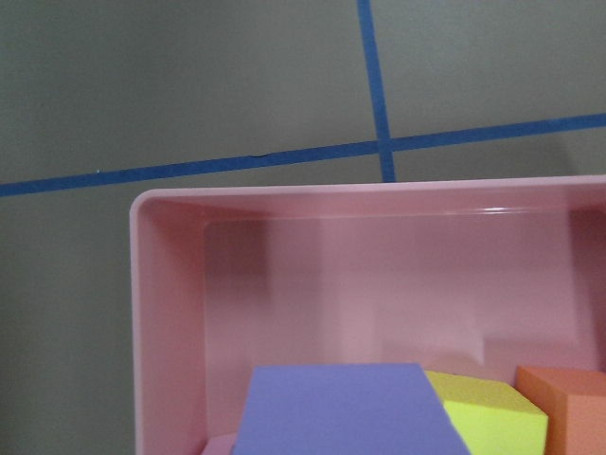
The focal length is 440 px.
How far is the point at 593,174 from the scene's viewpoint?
32.5cm

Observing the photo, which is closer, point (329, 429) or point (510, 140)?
point (329, 429)

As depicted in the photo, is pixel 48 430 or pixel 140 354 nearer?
pixel 140 354

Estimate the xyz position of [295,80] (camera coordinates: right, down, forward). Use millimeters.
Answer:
(-6, -114, 342)

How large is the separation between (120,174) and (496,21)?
316 millimetres

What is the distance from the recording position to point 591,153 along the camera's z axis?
12.84 inches

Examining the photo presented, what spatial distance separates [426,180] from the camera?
33.3cm

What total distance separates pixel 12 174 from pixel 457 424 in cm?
37.4

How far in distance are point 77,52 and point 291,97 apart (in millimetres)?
179

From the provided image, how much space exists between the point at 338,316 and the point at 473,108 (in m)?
0.188

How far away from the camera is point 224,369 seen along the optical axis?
0.332 meters

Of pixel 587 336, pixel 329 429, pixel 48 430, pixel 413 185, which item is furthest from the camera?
pixel 48 430

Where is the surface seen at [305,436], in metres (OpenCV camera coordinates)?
(0.001, 0.056, 0.116)

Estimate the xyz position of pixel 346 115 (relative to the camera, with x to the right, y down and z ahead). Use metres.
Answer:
(0.033, -0.086, 0.339)

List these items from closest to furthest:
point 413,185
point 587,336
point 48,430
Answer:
point 413,185, point 587,336, point 48,430

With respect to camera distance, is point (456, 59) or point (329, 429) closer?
point (329, 429)

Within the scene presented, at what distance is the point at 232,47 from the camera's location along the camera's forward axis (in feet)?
1.136

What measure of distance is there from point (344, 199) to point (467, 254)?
0.124m

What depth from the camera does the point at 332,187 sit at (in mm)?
233

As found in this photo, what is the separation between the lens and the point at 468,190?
0.237m

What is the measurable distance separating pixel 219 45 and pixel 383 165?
161 millimetres

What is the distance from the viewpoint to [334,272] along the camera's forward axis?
0.330 m

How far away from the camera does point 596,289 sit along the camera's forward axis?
31.9 cm
